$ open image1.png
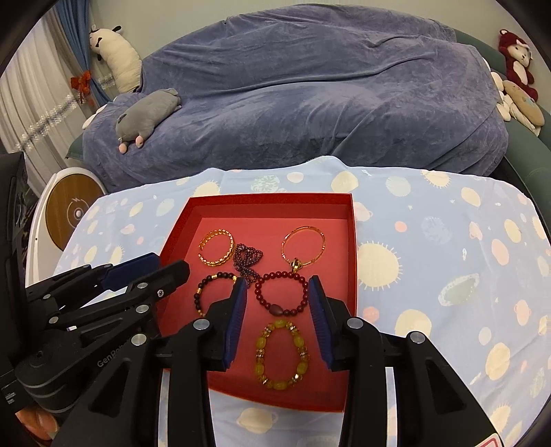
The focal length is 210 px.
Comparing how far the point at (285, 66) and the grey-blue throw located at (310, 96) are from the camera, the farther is the point at (285, 66).
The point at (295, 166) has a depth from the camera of 39.0cm.
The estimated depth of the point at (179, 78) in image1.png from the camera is 100.2cm.
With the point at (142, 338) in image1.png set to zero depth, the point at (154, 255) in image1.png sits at 9.8cm.
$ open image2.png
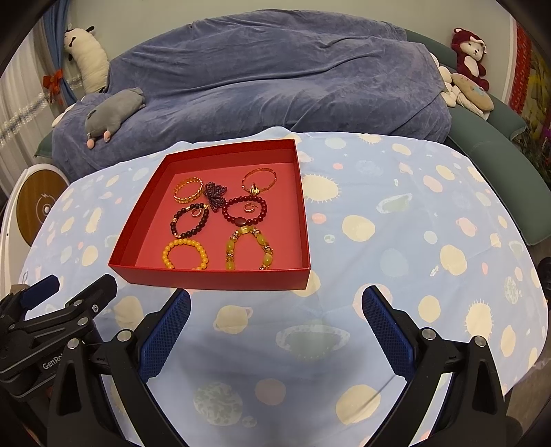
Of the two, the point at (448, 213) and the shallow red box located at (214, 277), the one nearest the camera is the shallow red box located at (214, 277).
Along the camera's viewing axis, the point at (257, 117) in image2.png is 76.9cm out.
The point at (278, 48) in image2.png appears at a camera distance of 86.2cm.
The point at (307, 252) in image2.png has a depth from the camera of 20.0cm.
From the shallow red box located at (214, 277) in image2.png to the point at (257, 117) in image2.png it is 75.9cm.
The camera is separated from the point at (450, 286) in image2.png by 20.4cm.
